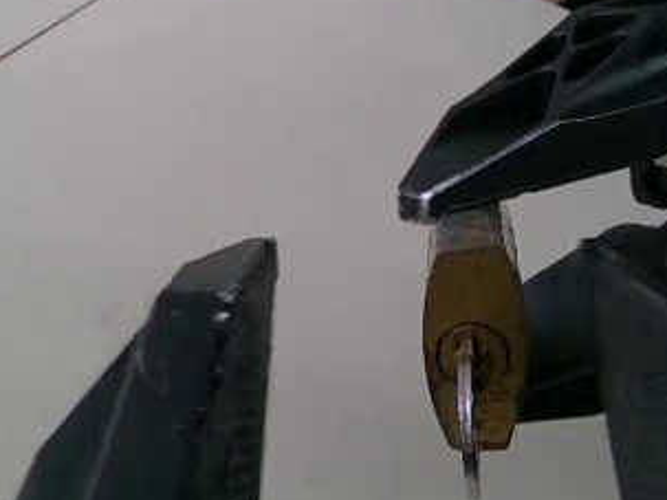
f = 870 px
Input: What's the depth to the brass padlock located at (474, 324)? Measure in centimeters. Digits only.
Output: 10.5
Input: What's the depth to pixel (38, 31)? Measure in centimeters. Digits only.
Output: 35.0
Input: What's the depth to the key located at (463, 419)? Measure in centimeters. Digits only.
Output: 10.8
